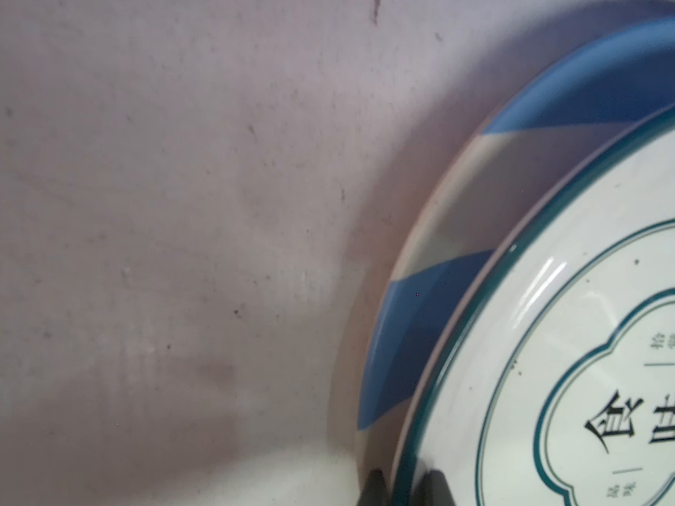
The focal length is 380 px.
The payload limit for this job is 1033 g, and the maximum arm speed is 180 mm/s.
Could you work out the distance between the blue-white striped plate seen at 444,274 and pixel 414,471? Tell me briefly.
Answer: I'd say 44mm.
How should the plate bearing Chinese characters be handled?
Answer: Gently, keeping it level
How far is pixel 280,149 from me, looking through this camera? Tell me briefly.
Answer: 90mm from the camera.
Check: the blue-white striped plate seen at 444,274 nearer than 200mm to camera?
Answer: Yes.
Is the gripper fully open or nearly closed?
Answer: Nearly closed
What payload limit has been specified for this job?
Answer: The specified payload limit is 1033 g.
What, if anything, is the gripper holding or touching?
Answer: The teal-edged plate's rim
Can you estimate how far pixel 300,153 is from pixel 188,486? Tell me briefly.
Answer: Straight line: 87mm.
